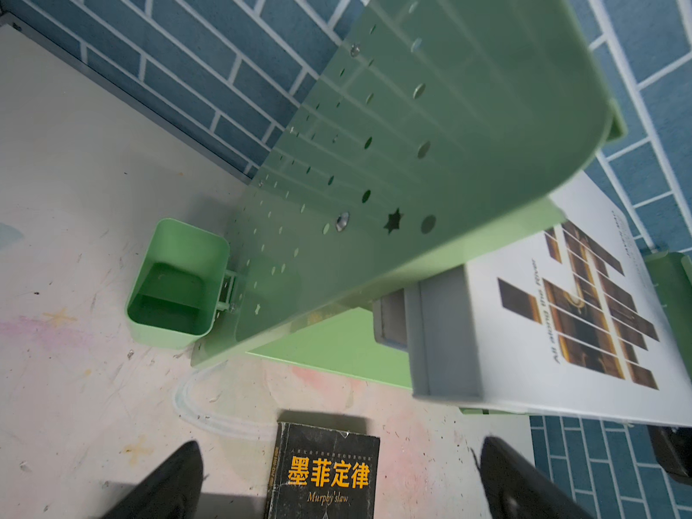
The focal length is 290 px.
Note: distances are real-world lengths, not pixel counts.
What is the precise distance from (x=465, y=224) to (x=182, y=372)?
330 millimetres

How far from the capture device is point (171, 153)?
39.0 cm

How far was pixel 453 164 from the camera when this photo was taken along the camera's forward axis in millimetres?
91

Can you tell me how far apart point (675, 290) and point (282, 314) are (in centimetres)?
51.5

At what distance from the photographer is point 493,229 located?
0.252 ft

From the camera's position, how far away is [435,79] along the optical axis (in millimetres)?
116

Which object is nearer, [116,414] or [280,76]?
[116,414]

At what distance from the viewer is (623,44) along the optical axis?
27.3 cm

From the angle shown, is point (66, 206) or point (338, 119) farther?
point (66, 206)

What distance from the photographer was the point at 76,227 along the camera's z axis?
298 millimetres

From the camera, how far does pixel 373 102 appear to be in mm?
152

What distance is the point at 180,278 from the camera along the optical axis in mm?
317

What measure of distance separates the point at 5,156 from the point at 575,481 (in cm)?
111.5

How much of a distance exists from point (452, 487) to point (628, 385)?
1.560ft

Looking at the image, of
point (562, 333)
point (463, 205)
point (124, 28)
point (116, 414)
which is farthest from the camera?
point (124, 28)

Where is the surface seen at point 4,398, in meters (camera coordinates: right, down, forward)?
(-0.279, 0.105, 0.223)

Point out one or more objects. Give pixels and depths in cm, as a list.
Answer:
- light-green shelf (408, 157): 11.2 cm
- small green cup (174, 283): 31.2 cm

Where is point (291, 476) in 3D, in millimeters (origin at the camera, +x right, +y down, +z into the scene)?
(-63, 235, 317)
